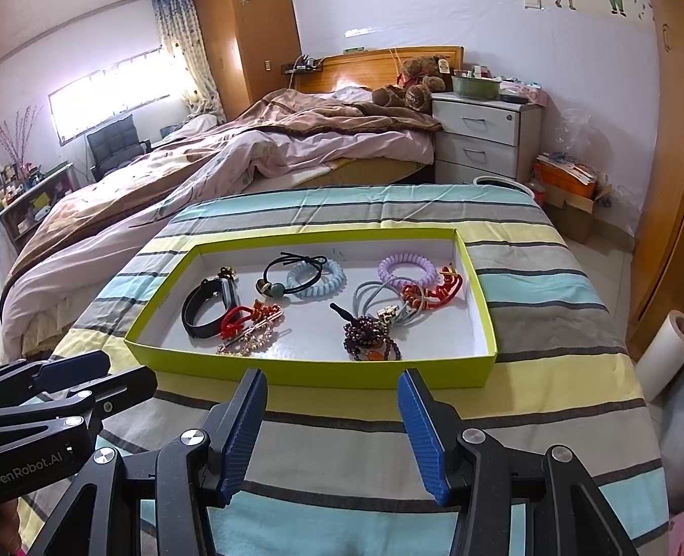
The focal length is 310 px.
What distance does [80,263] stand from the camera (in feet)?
1.781

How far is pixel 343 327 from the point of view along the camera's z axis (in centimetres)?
22.2

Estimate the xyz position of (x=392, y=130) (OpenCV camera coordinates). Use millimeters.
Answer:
(206, -594, 1151)

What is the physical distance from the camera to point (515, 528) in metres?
0.106

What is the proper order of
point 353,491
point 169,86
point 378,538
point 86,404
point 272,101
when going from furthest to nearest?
point 169,86, point 272,101, point 353,491, point 378,538, point 86,404

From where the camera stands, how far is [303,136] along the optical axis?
1027mm

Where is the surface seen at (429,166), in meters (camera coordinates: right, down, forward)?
(0.395, -0.505, 1.309)

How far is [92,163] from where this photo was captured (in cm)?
191.4

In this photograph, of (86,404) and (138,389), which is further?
(138,389)

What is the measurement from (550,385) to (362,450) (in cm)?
13.6

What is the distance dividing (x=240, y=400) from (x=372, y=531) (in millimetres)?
106

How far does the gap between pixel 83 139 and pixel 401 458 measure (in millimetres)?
3069

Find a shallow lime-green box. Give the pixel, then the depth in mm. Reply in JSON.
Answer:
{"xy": [312, 375], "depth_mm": 189}

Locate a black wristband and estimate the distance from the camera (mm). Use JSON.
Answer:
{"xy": [204, 308], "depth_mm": 278}

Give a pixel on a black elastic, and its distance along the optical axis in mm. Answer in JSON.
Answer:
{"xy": [315, 275], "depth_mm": 297}

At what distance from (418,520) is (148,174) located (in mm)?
1481

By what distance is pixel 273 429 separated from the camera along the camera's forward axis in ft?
0.583

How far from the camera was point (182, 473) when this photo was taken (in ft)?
0.184

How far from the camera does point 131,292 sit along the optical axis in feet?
1.034

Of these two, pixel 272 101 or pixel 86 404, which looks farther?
pixel 272 101

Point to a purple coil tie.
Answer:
[406,269]
